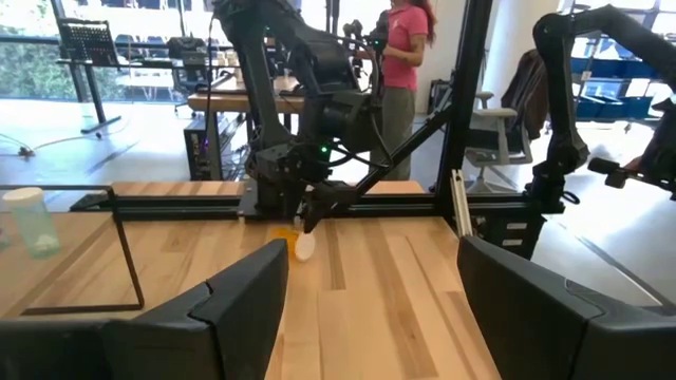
- axial distance tip to the white cap at (24,196): 18 cm
- the white cap at (24,196) left/right of gripper: left
